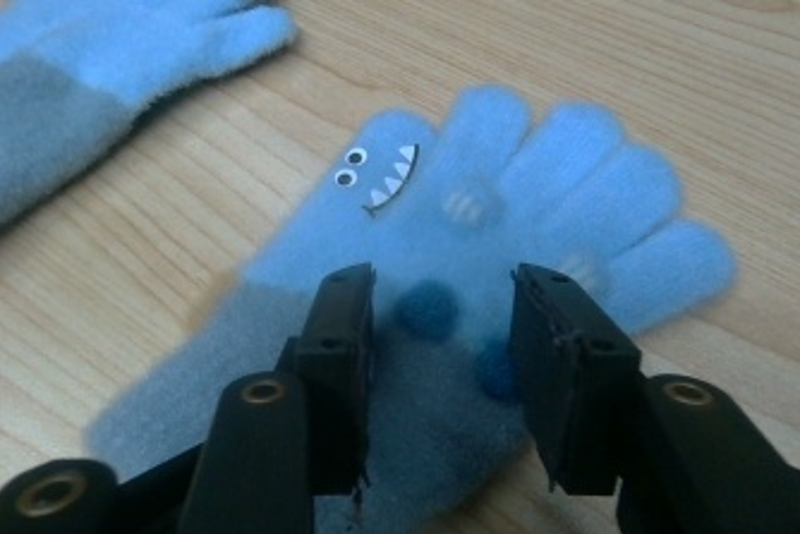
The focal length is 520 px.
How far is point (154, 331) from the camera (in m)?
0.120
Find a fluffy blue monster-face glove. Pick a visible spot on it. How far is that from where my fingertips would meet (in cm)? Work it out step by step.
Where the fingertips would meet: at (433, 317), depth ≈ 11.2 cm
Fluffy blue monster-face glove: at (468, 199), depth ≈ 13.1 cm
Ahead = object depth - fingertip depth = 13.1 - 11.2 = 1.9 cm
Right of the fingertips ≈ 1.0 cm
Down from the fingertips ≈ -2.8 cm
Straight-line distance = sqrt(ahead^2 + right^2 + down^2) = sqrt(1.9^2 + 1.0^2 + (-2.8)^2) = 3.5 cm
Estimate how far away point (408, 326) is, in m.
0.118
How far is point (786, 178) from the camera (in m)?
0.129
